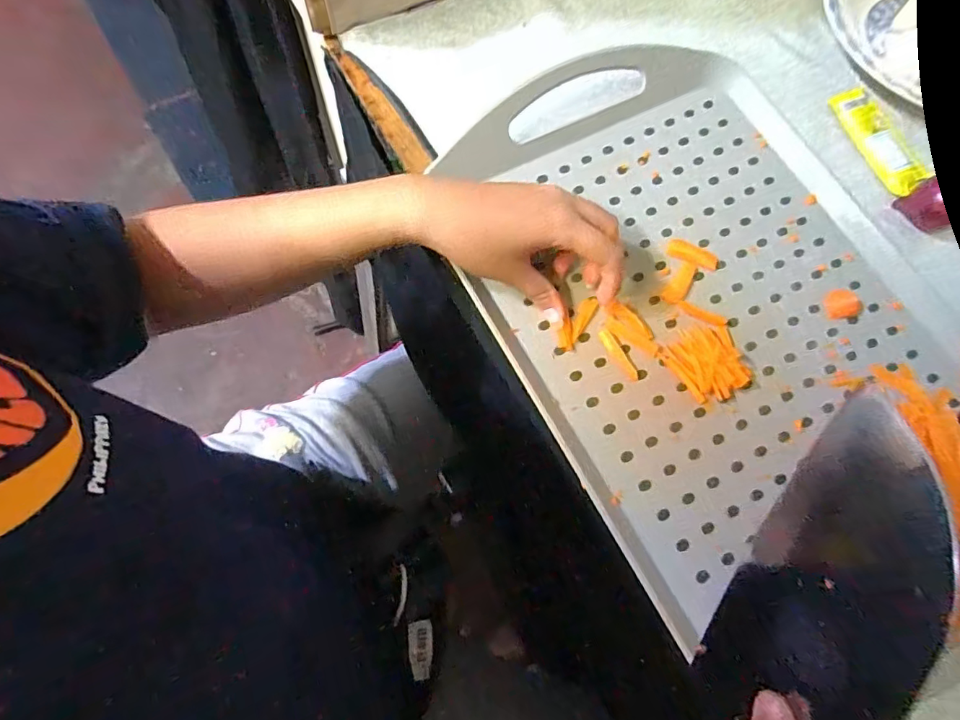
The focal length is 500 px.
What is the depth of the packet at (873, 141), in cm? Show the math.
Opposite edges: (839, 92), (914, 190)
Actual size ~ 10.2 cm
Size in the image = sqrt((914 - 839)**2 + (190 - 92)**2) = 123 px
Depth = focal length * actual size / size in the image = 500 * 10.2 / 123 = 41.5 cm
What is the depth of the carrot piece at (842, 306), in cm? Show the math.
Opposite edges: (822, 304), (862, 304)
Actual size ~ 3.0 cm
Size in the image = 862 - 822 = 40 px
Depth = focal length * actual size / size in the image = 500 * 3.0 / 40 = 37.5 cm
